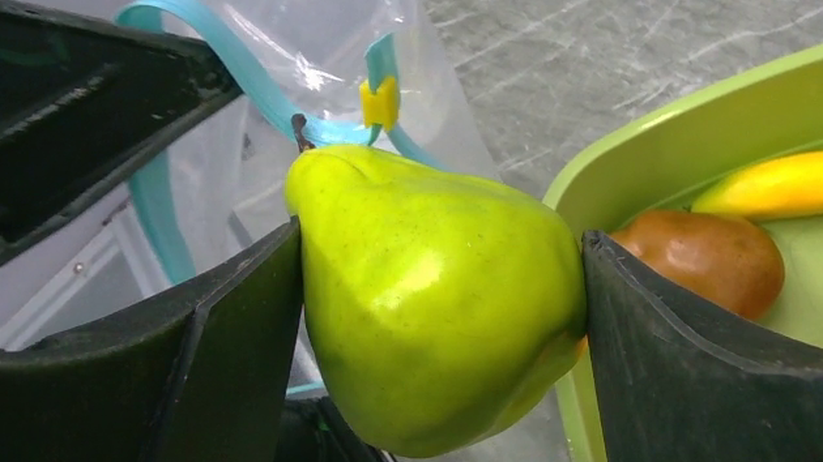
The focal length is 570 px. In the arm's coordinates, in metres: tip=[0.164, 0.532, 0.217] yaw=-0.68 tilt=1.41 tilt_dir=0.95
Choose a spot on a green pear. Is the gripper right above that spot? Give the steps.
Green pear: at (447, 306)
Going straight down, the gripper lands at: (445, 240)
Gap right in the picture ≈ 0.013 m
Gap up in the picture ≈ -0.027 m
Picture right, in the arm's axes = (cos(yaw), sin(yaw)) = (cos(-0.68), sin(-0.68)) = (0.778, -0.629)
Picture up, in the arm's axes = (-sin(yaw), cos(yaw)) = (0.629, 0.778)
Move = gap right × picture right + gap up × picture up = 0.013 × (0.778, -0.629) + (-0.027) × (0.629, 0.778) = (-0.007, -0.029) m
Goal = tip + move = (0.164, 0.532) + (-0.007, -0.029) = (0.157, 0.503) m
Distance to move = √((-0.007)² + (-0.029)²) = 0.030 m
Lined up (within 0.02 m)? 0.030 ≥ 0.02, so no
